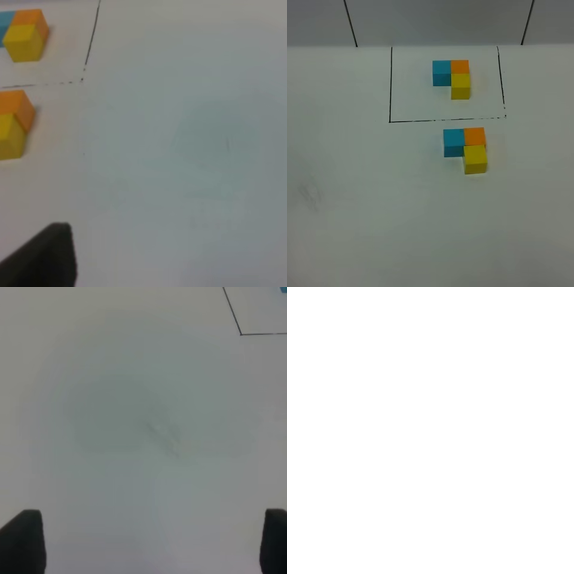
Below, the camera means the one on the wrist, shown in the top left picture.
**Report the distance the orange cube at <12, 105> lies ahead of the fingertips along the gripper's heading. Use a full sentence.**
The forward offset of the orange cube at <12, 105> from the gripper's fingertips along the approach axis is 33.8 cm.

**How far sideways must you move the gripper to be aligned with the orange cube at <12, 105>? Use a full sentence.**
The horizontal offset in the image from the tool tip to the orange cube at <12, 105> is 21.3 cm to the left.

